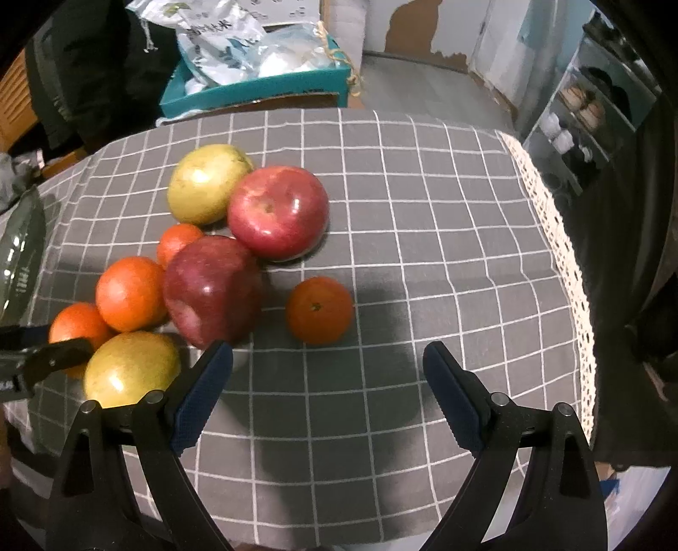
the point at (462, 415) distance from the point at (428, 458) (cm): 11.5
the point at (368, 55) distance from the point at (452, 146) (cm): 143.8
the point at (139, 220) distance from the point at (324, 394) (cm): 24.4
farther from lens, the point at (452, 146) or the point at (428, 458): point at (452, 146)
